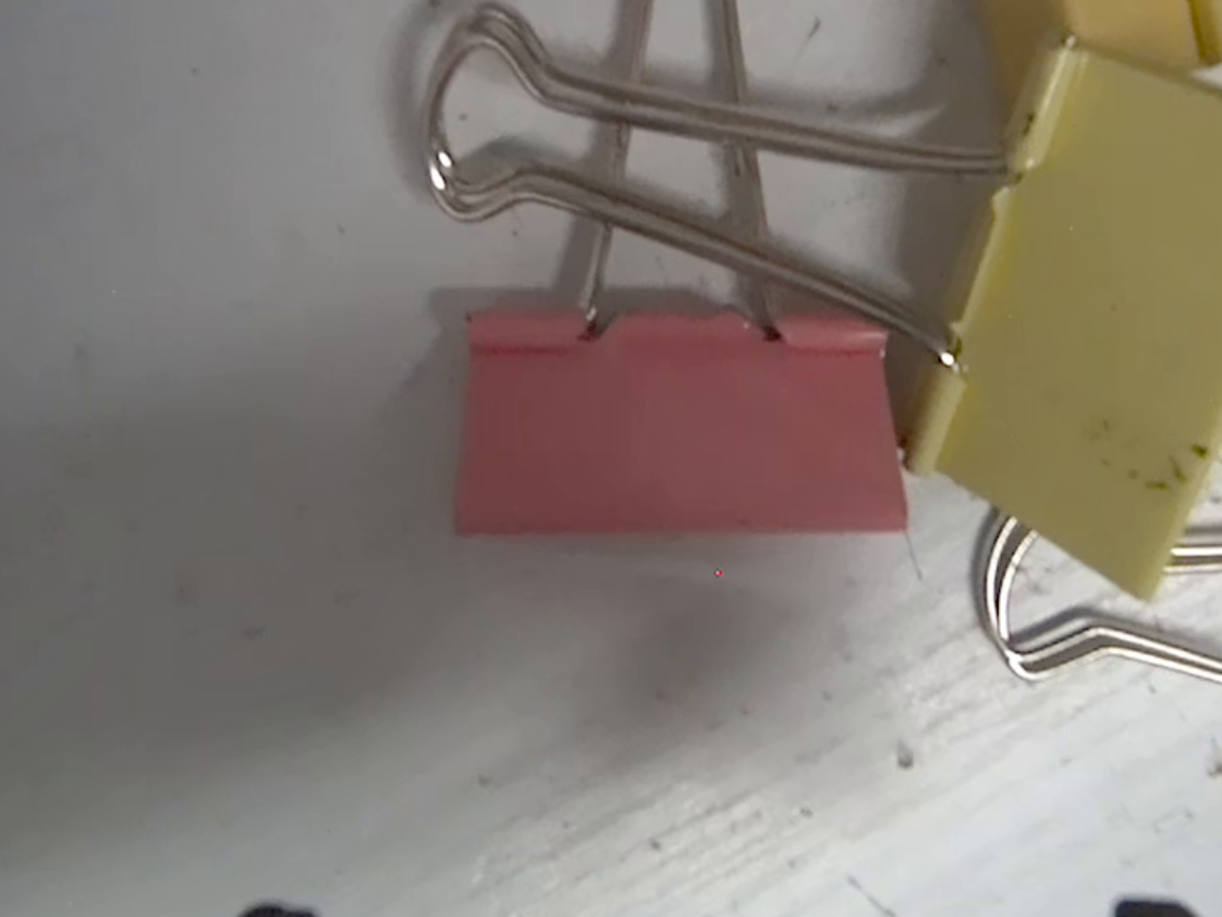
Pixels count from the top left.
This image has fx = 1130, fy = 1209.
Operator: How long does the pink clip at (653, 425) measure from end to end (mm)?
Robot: 50
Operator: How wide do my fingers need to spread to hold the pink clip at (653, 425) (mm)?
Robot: 25
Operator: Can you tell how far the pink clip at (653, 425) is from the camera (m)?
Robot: 0.131
